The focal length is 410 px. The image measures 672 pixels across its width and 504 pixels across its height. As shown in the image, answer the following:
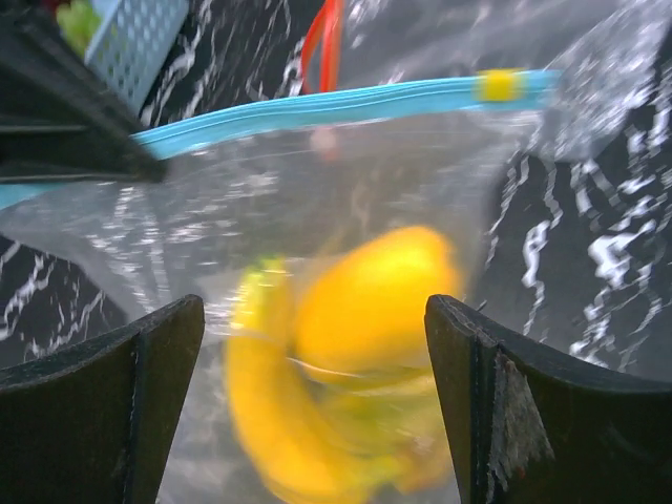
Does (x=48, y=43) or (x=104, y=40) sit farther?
(x=104, y=40)

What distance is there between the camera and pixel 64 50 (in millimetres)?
170

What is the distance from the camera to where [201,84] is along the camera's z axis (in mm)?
422

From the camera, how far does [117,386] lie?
9.0cm

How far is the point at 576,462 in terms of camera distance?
0.202 ft

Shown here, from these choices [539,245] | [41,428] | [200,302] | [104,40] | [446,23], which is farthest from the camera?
[446,23]

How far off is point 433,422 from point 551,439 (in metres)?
0.189

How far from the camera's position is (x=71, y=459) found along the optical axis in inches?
2.92

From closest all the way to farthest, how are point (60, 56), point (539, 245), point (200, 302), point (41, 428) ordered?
point (41, 428), point (200, 302), point (60, 56), point (539, 245)

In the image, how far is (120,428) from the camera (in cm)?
9.2

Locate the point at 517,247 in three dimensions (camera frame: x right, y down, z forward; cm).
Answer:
(14.0, -0.7, 31.9)

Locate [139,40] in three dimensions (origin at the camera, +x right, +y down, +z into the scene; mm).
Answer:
(-191, -208, 394)

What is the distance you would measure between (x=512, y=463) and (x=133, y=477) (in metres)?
0.086

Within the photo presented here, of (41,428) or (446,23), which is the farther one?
(446,23)

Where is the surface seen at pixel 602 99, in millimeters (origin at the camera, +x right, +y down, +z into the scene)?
(223, -131, 343)

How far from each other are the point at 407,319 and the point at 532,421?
13.3cm

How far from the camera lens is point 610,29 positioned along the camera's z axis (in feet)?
1.184

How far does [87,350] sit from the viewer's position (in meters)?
0.090

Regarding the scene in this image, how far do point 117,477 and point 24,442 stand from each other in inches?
1.39

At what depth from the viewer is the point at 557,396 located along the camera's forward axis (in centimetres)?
6.5

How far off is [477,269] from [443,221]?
47 millimetres

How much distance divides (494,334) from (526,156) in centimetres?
28.6

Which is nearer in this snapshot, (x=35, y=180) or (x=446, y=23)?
(x=35, y=180)
